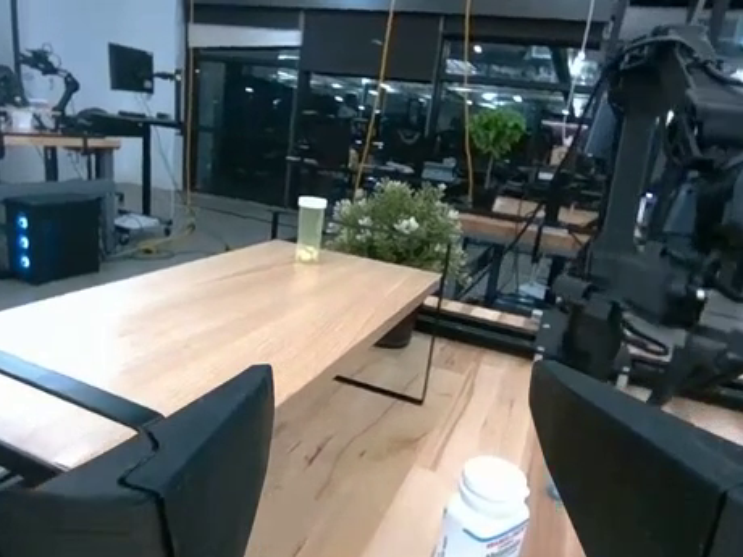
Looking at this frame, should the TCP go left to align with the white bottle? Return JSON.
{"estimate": false}
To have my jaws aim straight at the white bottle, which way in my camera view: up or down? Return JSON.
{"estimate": "down"}
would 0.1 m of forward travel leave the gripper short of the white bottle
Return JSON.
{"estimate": true}
